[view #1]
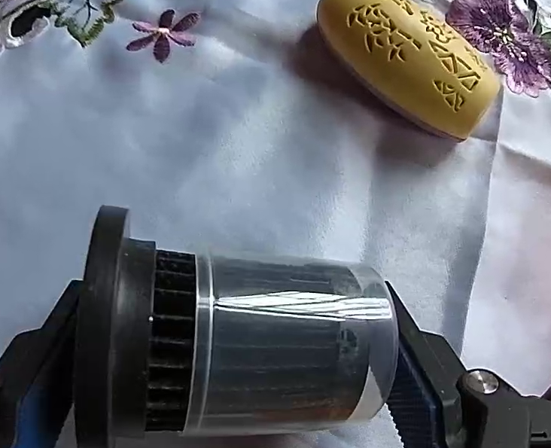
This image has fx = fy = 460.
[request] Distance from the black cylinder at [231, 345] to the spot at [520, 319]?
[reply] Roughly 10.6 centimeters
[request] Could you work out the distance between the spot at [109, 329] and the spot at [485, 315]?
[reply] Roughly 11.6 centimeters
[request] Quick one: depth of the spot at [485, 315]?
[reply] Roughly 13.8 centimeters
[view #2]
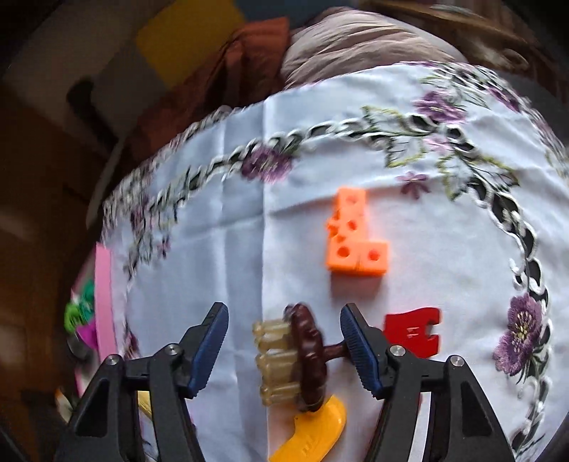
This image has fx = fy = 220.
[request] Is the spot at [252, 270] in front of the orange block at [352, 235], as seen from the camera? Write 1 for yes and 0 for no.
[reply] 0
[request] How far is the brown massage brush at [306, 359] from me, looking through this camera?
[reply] Roughly 9.0 centimeters
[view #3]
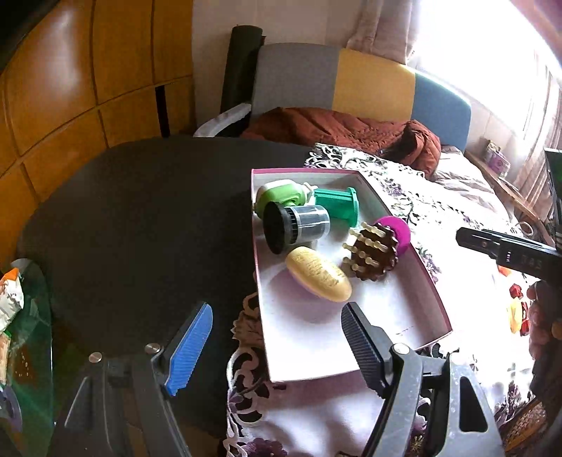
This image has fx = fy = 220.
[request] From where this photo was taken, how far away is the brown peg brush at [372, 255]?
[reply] Roughly 20.4 centimeters
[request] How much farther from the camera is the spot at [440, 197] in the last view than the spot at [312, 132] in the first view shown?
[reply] 24.7 centimeters
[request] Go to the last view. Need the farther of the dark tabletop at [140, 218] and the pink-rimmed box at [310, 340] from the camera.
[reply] The dark tabletop
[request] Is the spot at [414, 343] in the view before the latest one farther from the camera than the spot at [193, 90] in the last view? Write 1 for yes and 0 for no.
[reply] 0
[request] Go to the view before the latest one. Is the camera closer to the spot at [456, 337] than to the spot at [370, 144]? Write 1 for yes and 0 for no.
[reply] 1
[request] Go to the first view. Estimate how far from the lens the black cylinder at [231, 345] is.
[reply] Roughly 8.6 centimeters
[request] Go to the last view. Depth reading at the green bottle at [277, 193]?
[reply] Roughly 24.9 centimeters
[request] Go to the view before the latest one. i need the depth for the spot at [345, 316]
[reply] Roughly 10.8 centimeters
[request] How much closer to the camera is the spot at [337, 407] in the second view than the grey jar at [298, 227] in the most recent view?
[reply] 12.0 centimeters
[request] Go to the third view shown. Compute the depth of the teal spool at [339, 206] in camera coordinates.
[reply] Roughly 28.0 centimeters
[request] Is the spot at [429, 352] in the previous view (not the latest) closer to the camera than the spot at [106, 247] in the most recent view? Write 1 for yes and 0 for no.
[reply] 1
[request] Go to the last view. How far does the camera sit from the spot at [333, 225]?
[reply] Roughly 28.9 centimeters
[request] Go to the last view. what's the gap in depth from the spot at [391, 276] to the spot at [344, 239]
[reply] Roughly 3.8 centimeters
